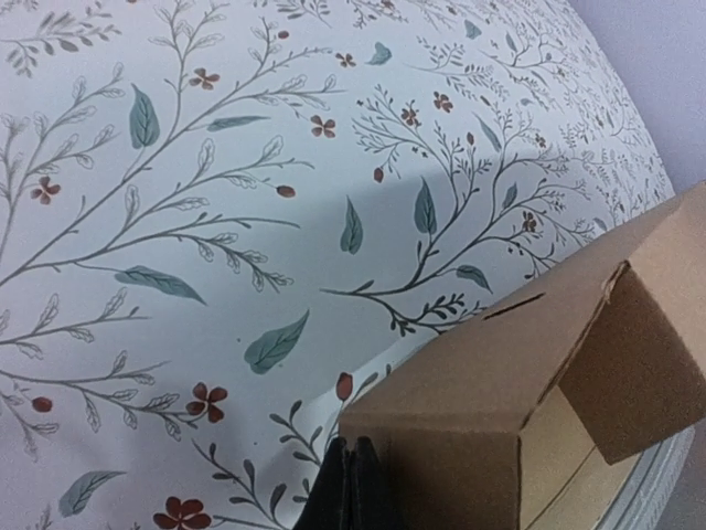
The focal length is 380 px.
> Need depth of pixel (x=311, y=188) from the camera. [meters] No need to be exact. Just the number.
0.16
> Pixel (x=122, y=17) is how far from the camera? [meters] No need to be exact. Just the number.
0.14
> From the viewpoint of this shot, is pixel (x=620, y=190) under 0.16 metres away? True or false?
false
> Which is nearest the camera out of pixel (x=415, y=69) and pixel (x=117, y=315)?
pixel (x=117, y=315)
